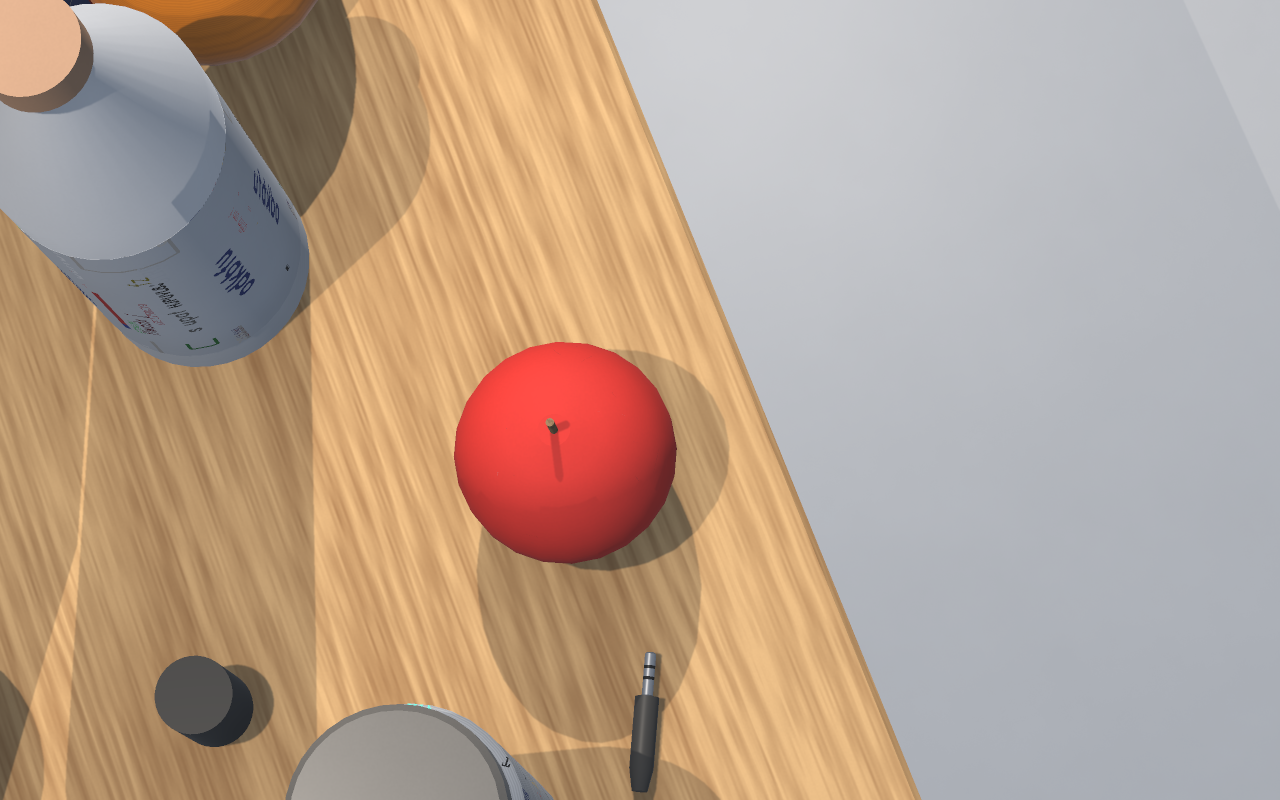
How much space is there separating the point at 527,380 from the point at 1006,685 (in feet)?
3.016

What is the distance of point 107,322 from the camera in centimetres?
104.7

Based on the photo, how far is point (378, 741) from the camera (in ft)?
2.824

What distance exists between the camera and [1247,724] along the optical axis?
5.977 feet

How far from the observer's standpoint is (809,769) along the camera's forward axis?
0.993 meters

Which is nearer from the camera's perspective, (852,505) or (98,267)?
(98,267)

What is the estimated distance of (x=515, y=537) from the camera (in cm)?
97.3

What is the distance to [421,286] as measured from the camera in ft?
3.413

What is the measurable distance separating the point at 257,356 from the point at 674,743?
0.185 meters

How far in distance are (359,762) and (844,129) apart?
3.651 feet

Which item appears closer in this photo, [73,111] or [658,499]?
[73,111]

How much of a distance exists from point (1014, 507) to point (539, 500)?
935 millimetres

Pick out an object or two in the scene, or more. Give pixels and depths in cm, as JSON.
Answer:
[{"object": "bottle", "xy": [143, 183], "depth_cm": 88.8}]

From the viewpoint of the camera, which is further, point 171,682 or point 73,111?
point 171,682

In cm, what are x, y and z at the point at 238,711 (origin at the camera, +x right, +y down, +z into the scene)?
(-12.4, 9.6, 99.3)

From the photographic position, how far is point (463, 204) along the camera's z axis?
1.045 metres

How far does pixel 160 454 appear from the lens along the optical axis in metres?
1.035

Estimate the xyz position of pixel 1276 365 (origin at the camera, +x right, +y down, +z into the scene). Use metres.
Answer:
(0.369, -0.020, 1.868)
